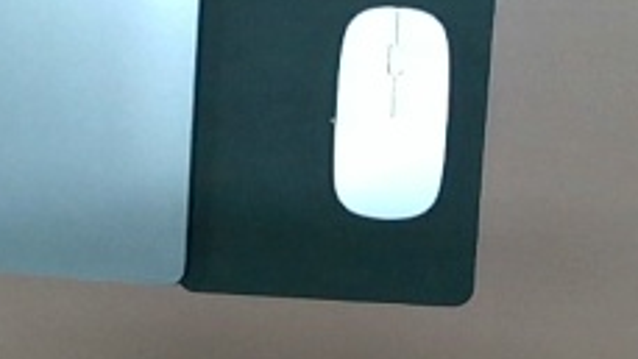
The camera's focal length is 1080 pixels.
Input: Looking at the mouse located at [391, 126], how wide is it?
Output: 5.9cm
